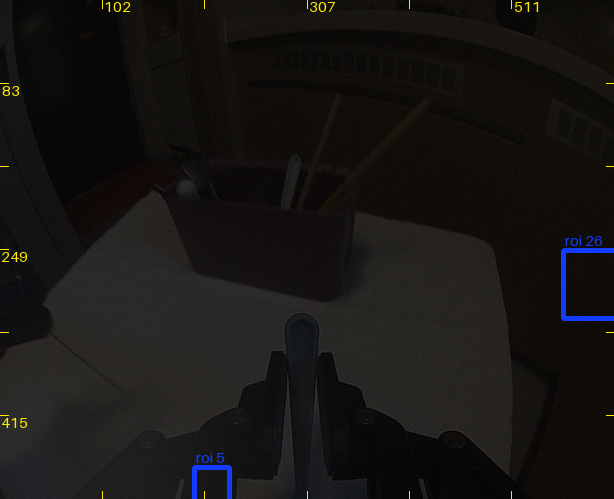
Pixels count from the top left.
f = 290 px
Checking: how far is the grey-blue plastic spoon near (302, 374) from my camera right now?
4.4 inches.

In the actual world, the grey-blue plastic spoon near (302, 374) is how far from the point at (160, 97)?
90.0 inches.

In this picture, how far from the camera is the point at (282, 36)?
27.7 inches.

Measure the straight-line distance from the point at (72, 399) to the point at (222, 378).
6.7 inches.

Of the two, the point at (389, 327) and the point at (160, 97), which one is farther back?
The point at (160, 97).

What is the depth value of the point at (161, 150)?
83.2 inches.

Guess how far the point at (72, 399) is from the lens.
7.5 inches.

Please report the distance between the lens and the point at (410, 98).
22.9 inches.

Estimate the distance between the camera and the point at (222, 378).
8.9 inches.

